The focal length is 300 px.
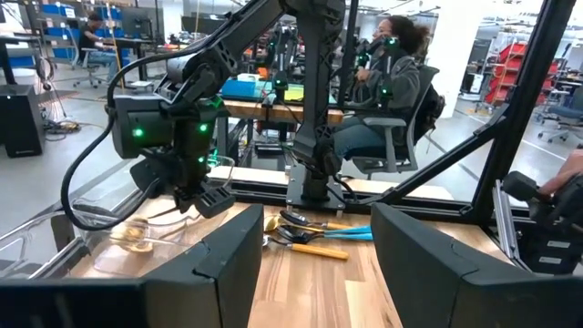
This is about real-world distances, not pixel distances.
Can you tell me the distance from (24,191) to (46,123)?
1.500 meters

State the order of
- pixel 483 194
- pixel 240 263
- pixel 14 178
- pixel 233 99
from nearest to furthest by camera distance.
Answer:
pixel 240 263 < pixel 483 194 < pixel 233 99 < pixel 14 178

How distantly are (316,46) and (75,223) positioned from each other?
0.452 metres

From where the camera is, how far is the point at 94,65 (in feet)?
14.992

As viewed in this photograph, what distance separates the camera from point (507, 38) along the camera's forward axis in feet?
15.759

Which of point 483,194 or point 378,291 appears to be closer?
point 378,291

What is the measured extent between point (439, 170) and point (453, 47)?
4.726 m

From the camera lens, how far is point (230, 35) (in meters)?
0.404

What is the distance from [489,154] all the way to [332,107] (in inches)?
48.21

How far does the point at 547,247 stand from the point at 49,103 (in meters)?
4.520

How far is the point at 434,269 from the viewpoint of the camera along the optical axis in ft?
0.221

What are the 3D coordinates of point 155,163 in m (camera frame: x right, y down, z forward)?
(-0.192, -0.004, 0.408)

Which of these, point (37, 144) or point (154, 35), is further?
point (154, 35)

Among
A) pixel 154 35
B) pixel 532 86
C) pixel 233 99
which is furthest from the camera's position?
pixel 154 35

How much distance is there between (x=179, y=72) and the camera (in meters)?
0.370

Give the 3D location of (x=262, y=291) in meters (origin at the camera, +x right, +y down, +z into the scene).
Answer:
(-0.044, 0.181, 0.428)

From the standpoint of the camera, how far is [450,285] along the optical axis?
6.2 cm

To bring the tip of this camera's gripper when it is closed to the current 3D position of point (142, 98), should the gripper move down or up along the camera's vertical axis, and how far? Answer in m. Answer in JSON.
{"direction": "up", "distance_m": 0.103}

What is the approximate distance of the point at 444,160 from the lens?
1.957ft

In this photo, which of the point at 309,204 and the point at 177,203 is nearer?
the point at 177,203

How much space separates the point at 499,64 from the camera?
494.1cm

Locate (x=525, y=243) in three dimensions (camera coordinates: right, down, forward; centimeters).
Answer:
(51.1, 17.1, 64.3)

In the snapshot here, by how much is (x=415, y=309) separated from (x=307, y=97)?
1.667 feet

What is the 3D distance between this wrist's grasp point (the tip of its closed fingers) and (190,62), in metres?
0.334

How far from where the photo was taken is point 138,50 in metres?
4.621

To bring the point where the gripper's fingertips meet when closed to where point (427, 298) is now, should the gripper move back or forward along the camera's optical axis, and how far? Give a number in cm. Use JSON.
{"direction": "back", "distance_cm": 3.9}

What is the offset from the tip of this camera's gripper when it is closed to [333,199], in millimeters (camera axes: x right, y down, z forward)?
(79, 53, 542)
